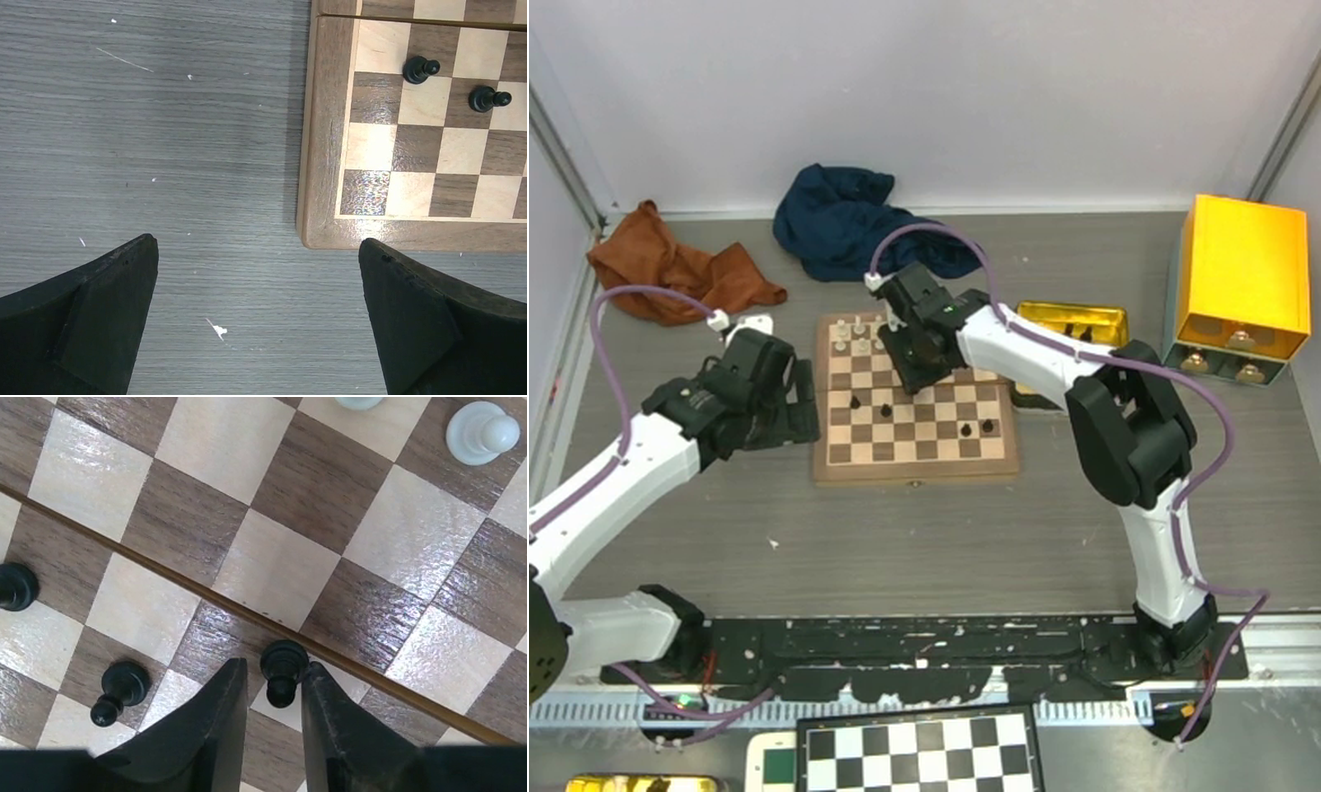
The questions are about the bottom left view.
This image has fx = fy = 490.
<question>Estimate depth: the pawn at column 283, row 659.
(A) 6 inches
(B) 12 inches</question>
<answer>A</answer>
